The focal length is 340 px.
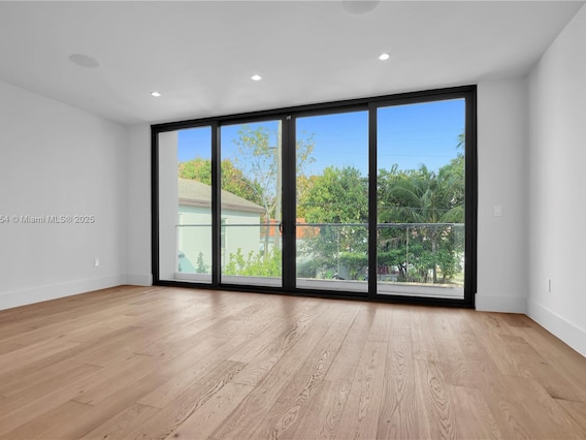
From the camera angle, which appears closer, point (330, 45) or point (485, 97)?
point (330, 45)

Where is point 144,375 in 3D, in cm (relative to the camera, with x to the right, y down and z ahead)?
(-87, 91, 200)

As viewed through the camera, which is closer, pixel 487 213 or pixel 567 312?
pixel 567 312

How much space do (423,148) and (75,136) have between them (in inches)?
174

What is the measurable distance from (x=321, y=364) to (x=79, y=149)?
424cm

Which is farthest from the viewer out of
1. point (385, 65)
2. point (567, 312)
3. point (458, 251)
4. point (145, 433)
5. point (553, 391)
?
point (458, 251)

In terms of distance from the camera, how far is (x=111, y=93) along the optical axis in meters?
3.94

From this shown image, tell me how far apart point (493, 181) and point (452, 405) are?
8.77ft

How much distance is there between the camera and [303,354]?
233cm

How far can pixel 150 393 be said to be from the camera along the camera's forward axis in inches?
70.4

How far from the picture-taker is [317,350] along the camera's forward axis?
2411mm

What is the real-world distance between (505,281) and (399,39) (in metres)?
2.61

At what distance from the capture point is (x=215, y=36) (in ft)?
8.99

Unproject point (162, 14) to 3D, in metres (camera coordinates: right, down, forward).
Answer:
(-0.94, -1.48, 2.45)

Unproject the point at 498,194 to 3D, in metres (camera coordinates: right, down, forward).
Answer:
(2.15, -0.27, 3.56)

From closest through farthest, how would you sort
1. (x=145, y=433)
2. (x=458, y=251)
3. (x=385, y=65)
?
(x=145, y=433) → (x=385, y=65) → (x=458, y=251)

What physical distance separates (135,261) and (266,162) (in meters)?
2.53

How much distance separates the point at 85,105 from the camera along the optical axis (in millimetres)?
4371

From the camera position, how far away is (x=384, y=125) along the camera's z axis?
410cm

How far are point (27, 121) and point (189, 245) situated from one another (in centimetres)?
252

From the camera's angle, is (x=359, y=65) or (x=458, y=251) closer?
(x=359, y=65)

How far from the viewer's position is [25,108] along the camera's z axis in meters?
3.83

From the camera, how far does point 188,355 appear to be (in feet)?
7.57
